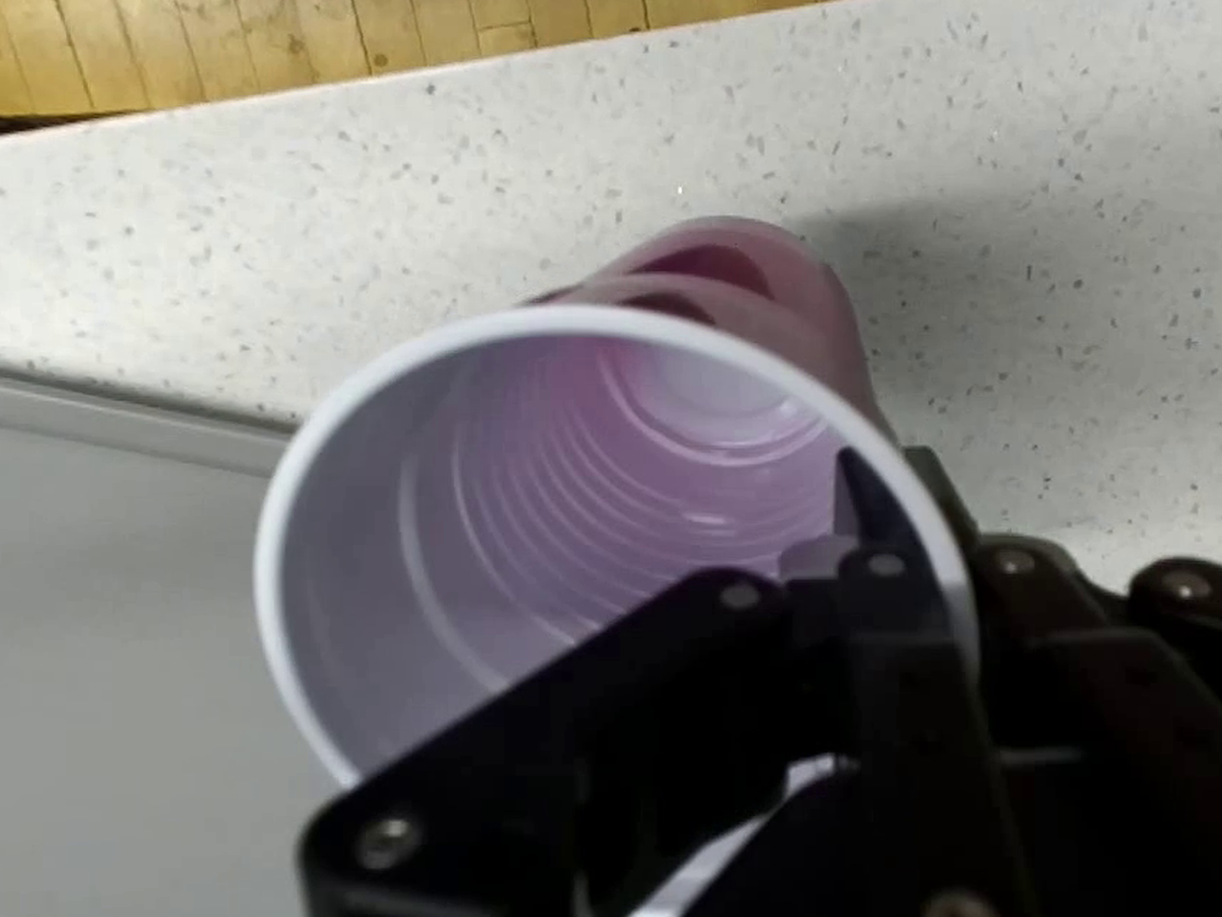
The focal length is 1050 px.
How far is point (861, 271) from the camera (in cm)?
29.4
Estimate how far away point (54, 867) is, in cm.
35.0
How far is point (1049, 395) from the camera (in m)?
0.309
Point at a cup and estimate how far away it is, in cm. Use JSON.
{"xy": [441, 545], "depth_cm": 18.2}
